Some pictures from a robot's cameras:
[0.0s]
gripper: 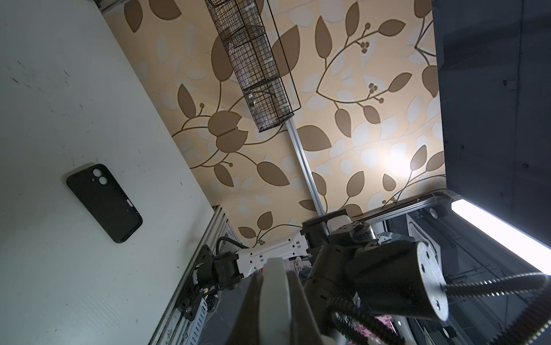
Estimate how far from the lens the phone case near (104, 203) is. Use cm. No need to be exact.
39 cm.

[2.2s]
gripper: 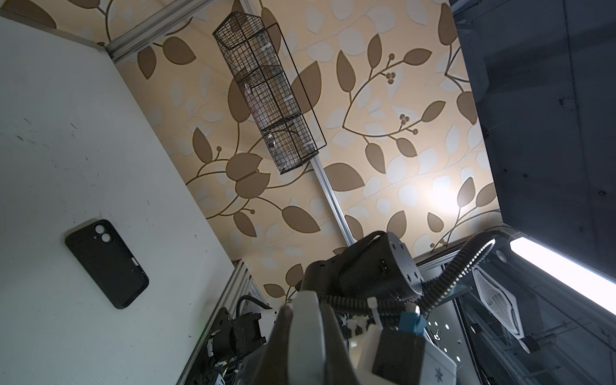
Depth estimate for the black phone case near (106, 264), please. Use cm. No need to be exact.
40 cm.

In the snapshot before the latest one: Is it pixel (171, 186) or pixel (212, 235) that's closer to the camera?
Pixel (171, 186).

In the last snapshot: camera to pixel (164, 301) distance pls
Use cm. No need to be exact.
48 cm.

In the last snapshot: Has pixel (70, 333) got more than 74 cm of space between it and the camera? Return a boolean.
False

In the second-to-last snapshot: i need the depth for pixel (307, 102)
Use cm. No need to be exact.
69 cm.

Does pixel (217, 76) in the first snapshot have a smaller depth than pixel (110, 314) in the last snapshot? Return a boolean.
False

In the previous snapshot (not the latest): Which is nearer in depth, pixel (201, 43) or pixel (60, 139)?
Pixel (60, 139).

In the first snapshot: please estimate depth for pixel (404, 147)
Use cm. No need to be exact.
74 cm.

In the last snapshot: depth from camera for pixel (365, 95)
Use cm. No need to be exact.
69 cm.

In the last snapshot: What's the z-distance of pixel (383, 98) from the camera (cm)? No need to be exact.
70 cm.

